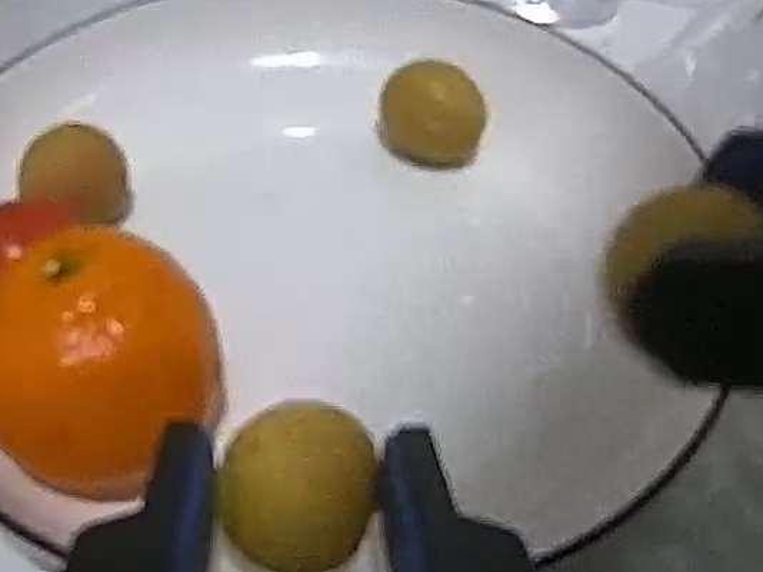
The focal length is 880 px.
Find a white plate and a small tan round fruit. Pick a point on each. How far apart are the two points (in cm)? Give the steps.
White plate: at (372, 283), depth ≈ 19.1 cm
Small tan round fruit: at (70, 168), depth ≈ 18.7 cm
Difference across the image ≈ 7.1 cm
Depth difference = 19.1 - 18.7 = 0.4 cm
Straight-line distance = √(difference across the image² + depth difference²) = √(7.1² + 0.4²) = 7.1 cm
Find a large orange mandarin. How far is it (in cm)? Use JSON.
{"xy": [95, 341], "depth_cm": 13.2}
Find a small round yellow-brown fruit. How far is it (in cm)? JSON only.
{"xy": [300, 464], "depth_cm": 11.4}
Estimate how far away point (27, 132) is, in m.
0.204
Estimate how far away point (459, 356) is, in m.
0.176
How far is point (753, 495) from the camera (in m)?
0.151
